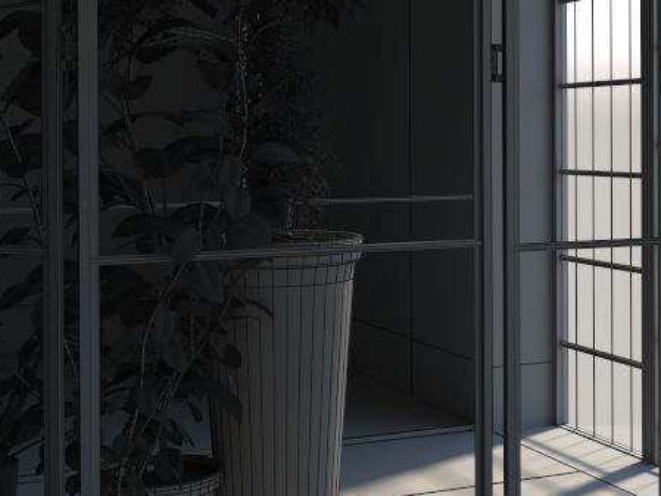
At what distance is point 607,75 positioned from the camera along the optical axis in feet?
19.4

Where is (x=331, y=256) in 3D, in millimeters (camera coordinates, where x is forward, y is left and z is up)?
(4266, -7, -27)

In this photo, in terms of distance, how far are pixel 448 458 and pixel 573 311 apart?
1.00m

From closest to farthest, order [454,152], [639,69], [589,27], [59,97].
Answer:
[59,97], [639,69], [589,27], [454,152]

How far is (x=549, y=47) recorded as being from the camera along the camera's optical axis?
6314mm

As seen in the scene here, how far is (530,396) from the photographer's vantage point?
6423mm

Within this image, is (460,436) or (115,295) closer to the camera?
(115,295)

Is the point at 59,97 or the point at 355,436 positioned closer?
the point at 59,97

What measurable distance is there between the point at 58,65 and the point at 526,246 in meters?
1.38

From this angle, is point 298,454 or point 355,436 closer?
point 298,454

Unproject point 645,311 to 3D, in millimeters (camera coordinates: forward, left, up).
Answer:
(5640, -1376, -281)

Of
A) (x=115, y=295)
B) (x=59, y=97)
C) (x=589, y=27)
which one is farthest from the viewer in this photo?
(x=589, y=27)

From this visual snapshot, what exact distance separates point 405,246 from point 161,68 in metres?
5.94

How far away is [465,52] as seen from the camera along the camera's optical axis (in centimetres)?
647

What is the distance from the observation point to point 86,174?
3.28 metres

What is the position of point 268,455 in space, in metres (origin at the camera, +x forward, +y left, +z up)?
(4.32, 0.19, -0.66)

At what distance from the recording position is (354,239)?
4.35m

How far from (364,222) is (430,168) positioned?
1038mm

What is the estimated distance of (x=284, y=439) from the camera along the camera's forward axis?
432 cm

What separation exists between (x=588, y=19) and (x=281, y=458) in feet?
9.20

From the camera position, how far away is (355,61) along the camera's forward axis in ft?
26.0

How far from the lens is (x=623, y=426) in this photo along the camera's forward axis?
233 inches

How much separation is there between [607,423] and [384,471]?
3.67ft
